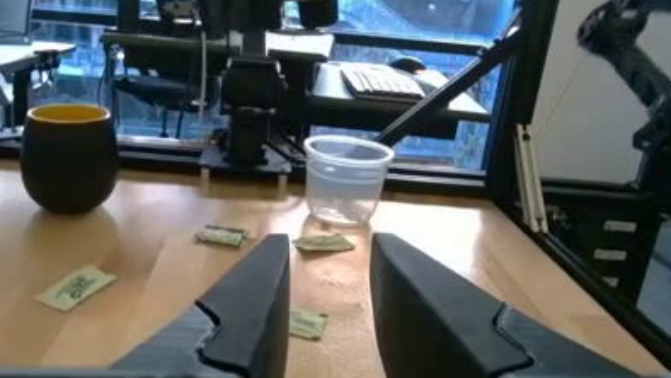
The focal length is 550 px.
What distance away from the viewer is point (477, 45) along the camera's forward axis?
348.5 cm

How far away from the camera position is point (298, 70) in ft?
3.486

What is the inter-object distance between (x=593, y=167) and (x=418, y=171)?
9.138 ft

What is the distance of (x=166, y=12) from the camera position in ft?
1.822

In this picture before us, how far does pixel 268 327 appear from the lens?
0.227ft

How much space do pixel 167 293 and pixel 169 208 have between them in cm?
19.2

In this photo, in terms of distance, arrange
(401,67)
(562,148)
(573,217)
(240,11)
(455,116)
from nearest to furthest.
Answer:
(240,11) < (573,217) < (455,116) < (401,67) < (562,148)

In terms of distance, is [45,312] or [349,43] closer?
[45,312]

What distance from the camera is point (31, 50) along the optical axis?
205.3 centimetres

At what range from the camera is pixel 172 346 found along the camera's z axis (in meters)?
0.062

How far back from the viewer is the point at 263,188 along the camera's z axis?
2.423ft

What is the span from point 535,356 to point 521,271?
1.866ft

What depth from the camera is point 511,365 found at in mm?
63

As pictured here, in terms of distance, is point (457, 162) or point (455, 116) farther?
point (455, 116)

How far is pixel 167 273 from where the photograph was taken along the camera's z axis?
1.609 ft

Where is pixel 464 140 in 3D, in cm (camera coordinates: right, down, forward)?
(24.8, -9.7, 112.0)

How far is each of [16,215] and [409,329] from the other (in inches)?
23.23

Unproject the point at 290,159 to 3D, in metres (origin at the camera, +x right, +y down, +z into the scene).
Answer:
(-0.065, -0.043, 0.779)

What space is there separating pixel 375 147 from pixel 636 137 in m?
0.429

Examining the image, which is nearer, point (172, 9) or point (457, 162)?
point (172, 9)

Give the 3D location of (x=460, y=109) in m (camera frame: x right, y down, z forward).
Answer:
(0.231, -0.150, 1.067)

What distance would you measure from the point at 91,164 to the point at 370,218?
326 millimetres

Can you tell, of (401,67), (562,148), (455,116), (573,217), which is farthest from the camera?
(562,148)
